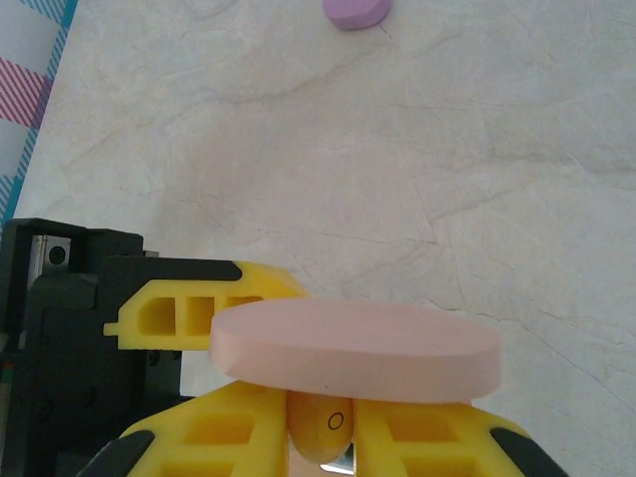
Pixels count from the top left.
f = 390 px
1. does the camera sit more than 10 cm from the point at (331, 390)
No.
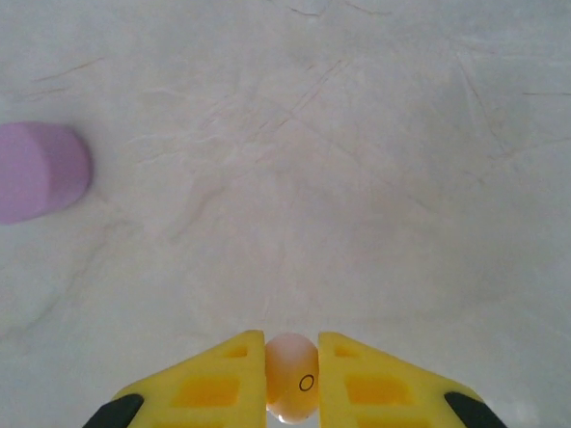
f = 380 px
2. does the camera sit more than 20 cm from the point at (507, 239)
No.
